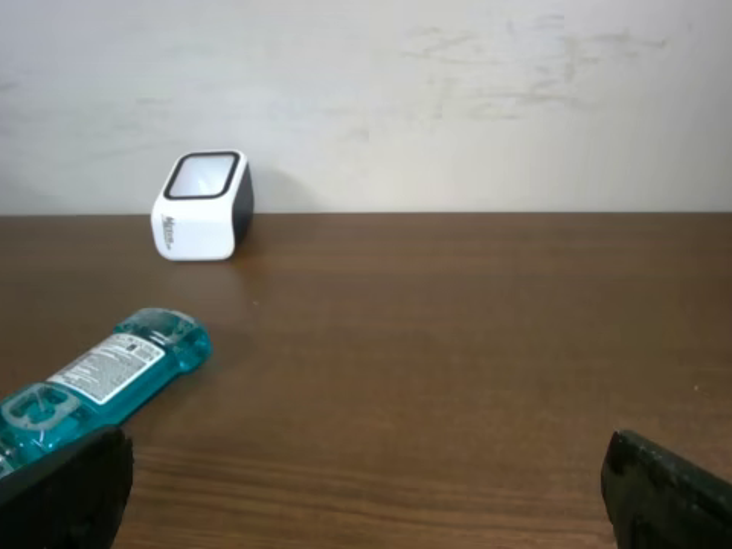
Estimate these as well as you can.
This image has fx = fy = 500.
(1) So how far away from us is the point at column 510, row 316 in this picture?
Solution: 42 centimeters
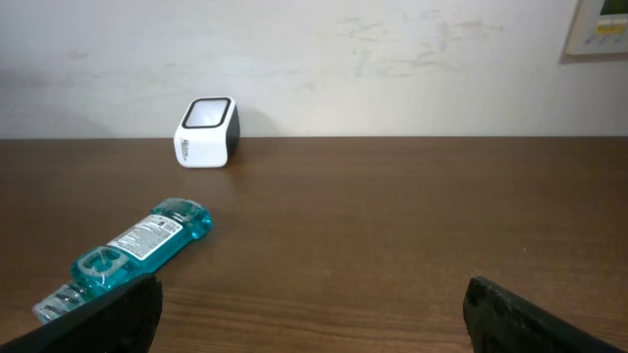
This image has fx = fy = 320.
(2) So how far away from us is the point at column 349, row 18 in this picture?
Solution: 53 centimeters
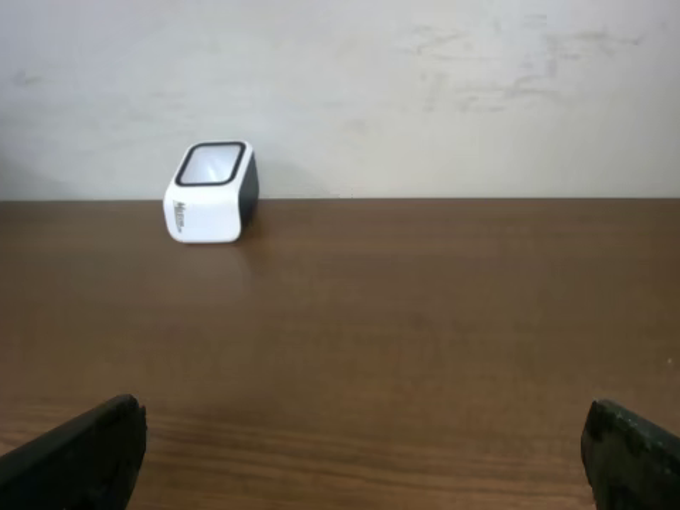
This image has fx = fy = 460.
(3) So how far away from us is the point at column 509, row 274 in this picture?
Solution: 44 centimeters
